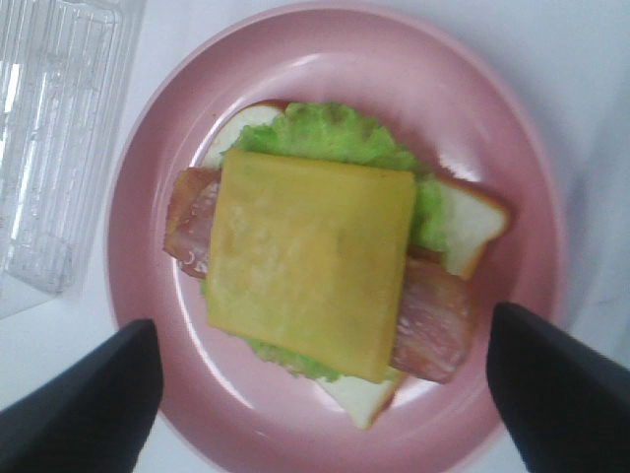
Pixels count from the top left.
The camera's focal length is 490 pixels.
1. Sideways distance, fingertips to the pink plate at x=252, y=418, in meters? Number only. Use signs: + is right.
-0.029
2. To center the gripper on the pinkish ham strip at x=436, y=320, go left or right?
right
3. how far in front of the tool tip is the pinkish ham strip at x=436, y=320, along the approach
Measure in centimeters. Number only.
5.0
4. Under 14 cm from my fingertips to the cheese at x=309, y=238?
yes
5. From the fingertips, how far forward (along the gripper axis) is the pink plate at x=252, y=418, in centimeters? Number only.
8.9
